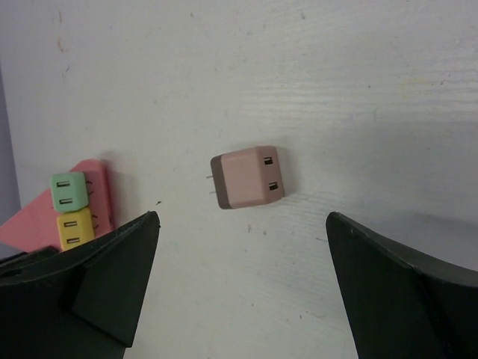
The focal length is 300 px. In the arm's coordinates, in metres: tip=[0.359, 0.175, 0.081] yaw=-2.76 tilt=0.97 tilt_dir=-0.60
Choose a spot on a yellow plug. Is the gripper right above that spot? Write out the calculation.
Yellow plug: at (75, 224)
Where the gripper would land: (308, 199)
Error right in the picture ≈ -0.252 m
Error up in the picture ≈ -0.049 m
Picture right, in the arm's axes = (cos(yaw), sin(yaw)) = (cos(-2.76), sin(-2.76)) = (-0.928, -0.372)
Picture up, in the arm's axes = (-sin(yaw), cos(yaw)) = (0.372, -0.928)
Move = error right * picture right + error up * picture up = -0.252 * (-0.928, -0.372) + (-0.049) * (0.372, -0.928) = (0.216, 0.139) m
New position = tip + move = (0.359, 0.175) + (0.216, 0.139) = (0.575, 0.314) m
Length of the move = sqrt(0.216^2 + 0.139^2) = 0.257 m
Lined up (within 0.02 m)? 0.257 >= 0.02, so no
